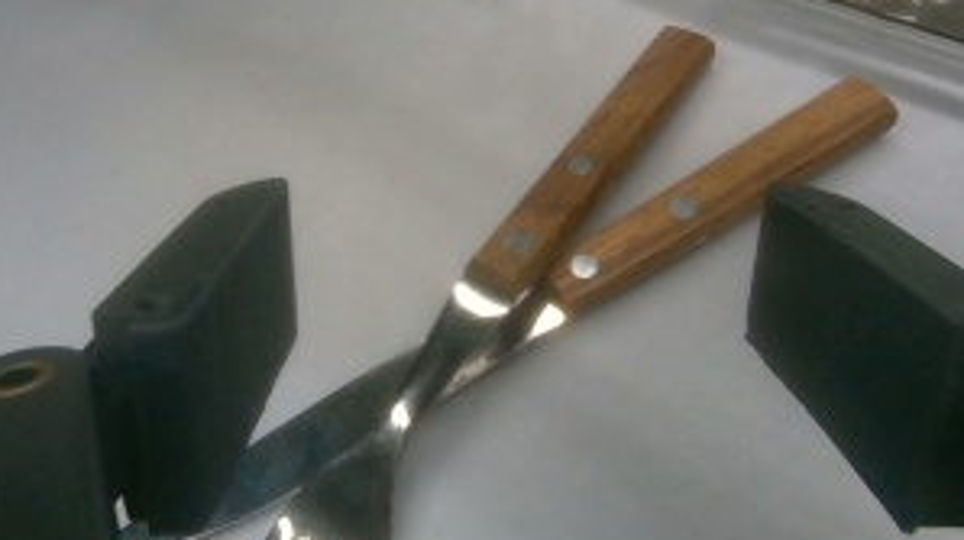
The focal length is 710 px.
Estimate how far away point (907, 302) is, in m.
0.070
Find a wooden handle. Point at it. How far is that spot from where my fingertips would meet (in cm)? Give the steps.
Where the fingertips would meet: at (514, 215), depth ≈ 11.2 cm
Wooden handle: at (509, 263), depth ≈ 14.9 cm
Forward = object depth − fingertip depth = 14.9 − 11.2 = 3.7 cm
Right of the fingertips ≈ 0.2 cm
Down from the fingertips ≈ 1.2 cm
Distance = √(forward² + right² + down²) = √(3.7² + 0.2² + 1.2²) = 3.9 cm
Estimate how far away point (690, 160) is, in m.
0.182
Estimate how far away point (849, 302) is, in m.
0.079
